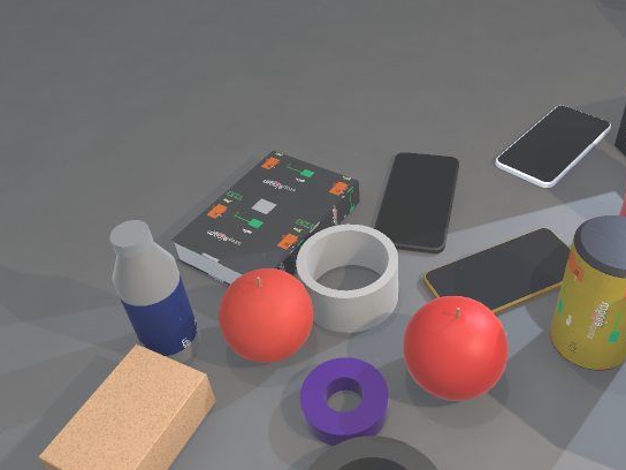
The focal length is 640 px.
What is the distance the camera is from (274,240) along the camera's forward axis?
2.107 feet

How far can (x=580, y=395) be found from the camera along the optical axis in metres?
0.520

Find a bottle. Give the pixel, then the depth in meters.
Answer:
[153,293], 0.517 meters

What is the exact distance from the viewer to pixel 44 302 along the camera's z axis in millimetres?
652

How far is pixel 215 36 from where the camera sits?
1.042 metres

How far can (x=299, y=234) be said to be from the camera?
64.5 centimetres

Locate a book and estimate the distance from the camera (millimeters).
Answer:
[266,218], 667 millimeters

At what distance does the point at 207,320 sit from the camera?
61.4 cm

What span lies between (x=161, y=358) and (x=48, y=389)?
0.388ft

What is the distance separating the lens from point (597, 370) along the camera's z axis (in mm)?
530

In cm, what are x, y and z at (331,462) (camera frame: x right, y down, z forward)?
(1.4, 16.6, 47.5)

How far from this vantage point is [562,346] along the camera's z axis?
0.538 meters

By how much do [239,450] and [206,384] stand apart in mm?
59

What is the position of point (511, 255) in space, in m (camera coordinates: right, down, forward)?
(0.195, 0.020, 0.627)

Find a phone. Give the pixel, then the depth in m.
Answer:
(552, 146), 0.744 m
